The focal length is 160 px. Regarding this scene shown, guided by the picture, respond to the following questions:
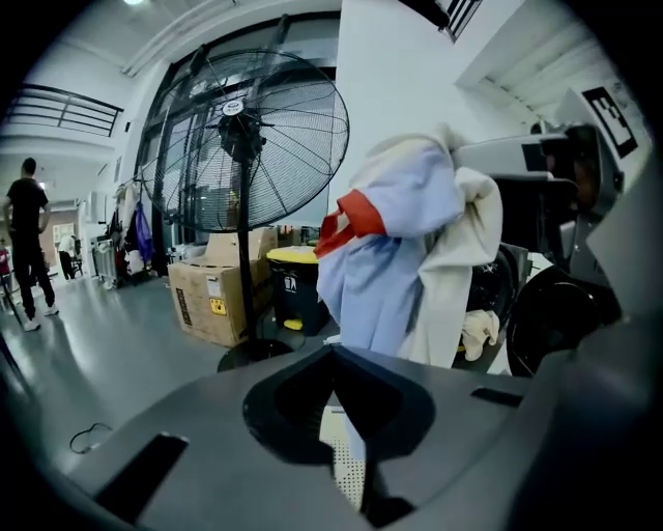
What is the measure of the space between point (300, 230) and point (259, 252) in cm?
80.5

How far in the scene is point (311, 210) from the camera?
145.4cm

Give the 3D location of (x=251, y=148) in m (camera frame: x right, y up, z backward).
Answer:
(-0.273, 0.414, -0.435)

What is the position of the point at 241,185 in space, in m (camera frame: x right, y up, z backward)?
(-0.308, 0.290, -0.472)

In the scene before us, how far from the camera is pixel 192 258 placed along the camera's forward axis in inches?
35.86

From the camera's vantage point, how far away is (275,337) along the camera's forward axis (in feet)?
3.109

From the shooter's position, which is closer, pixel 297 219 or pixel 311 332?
pixel 311 332

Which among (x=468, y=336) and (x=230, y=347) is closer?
(x=468, y=336)

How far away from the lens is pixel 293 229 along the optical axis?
68.56 inches

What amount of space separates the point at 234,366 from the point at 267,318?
0.544 metres

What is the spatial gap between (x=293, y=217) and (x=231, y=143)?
1090 mm

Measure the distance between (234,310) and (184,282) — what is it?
1.119 ft

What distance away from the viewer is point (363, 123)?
0.940 metres

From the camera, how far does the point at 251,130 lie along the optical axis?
15.69 inches

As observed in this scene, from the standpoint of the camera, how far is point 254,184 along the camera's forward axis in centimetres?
49.5

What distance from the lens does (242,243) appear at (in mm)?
539

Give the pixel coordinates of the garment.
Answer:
(399, 249)

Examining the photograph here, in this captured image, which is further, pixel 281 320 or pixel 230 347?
pixel 281 320
